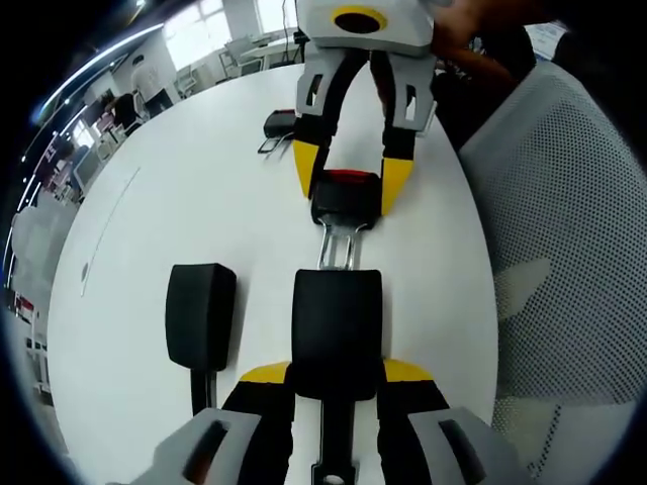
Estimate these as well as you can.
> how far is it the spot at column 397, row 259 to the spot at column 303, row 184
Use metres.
I get 0.095 m.
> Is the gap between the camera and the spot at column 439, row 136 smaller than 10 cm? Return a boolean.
False
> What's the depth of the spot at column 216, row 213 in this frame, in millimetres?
It's 183 mm away.
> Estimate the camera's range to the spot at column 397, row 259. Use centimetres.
It's roughly 15.0 cm from the lens.
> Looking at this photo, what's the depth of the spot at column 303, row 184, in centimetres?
16.8 cm, roughly.
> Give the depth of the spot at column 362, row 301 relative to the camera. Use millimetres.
About 108 mm from the camera.
